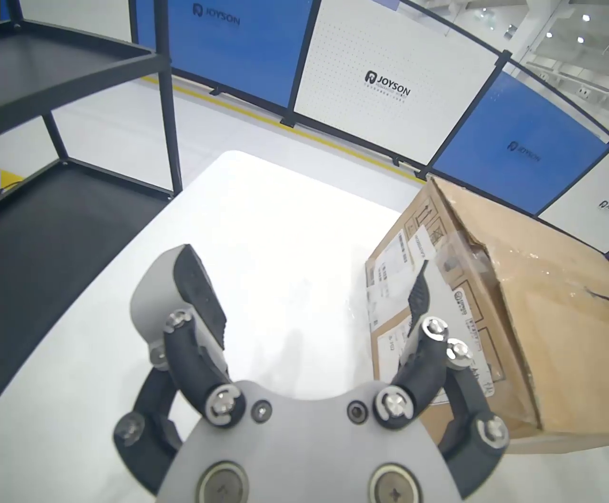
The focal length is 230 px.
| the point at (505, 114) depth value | 184.6 centimeters |
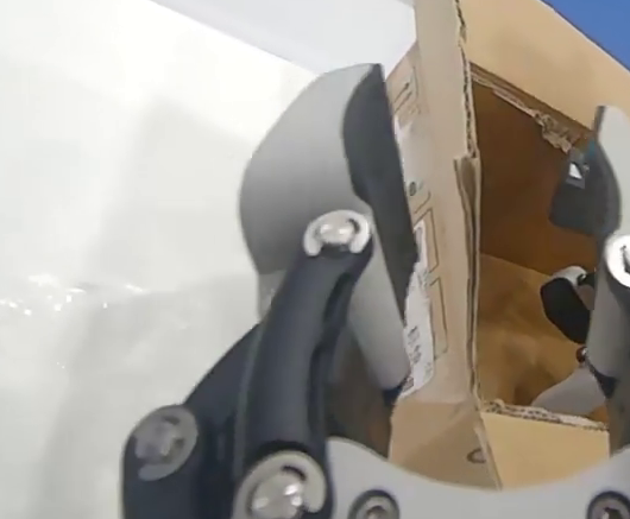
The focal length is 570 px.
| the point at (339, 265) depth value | 9.2 centimeters |
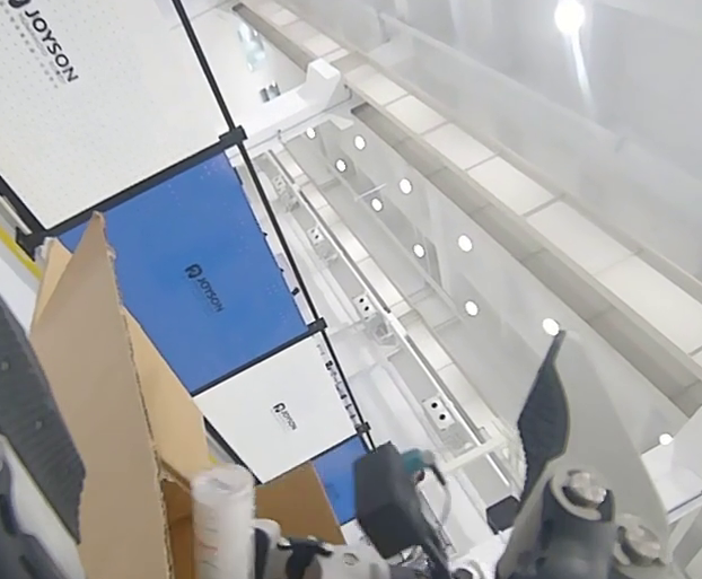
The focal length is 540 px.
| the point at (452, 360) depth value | 760.7 centimeters |
